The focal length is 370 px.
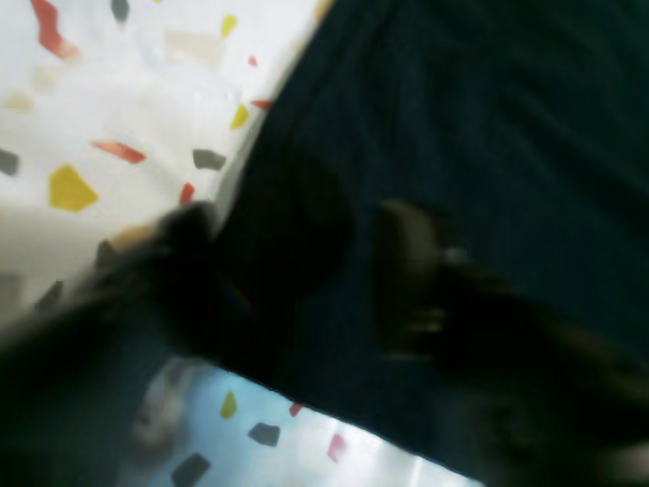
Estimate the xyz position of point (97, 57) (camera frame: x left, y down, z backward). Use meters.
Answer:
(0.063, -0.052, -0.098)

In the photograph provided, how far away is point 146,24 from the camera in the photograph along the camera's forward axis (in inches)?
4.06

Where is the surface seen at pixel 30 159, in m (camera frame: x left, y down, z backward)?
(0.077, -0.022, -0.091)

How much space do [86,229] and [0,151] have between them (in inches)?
1.12

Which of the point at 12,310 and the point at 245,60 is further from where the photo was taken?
the point at 245,60

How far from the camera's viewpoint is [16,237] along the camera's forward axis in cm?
8.9

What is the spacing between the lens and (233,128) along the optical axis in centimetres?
10.7

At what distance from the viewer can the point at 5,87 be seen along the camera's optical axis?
9.0cm

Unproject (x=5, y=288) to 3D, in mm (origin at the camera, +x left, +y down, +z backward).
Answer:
(81, 11, -88)

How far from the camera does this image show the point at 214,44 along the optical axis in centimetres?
11.0

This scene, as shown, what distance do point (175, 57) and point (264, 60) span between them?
0.027 meters

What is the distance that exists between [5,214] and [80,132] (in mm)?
29

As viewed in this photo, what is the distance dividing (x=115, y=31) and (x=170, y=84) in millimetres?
20

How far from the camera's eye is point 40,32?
0.094 m

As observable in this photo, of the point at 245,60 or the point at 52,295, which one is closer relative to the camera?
the point at 52,295

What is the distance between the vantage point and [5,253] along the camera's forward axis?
0.290 ft

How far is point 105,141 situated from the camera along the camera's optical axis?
9.8cm

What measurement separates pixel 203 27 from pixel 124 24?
0.022 m

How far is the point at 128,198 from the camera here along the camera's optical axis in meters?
0.099

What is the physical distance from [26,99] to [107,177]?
2.8 centimetres
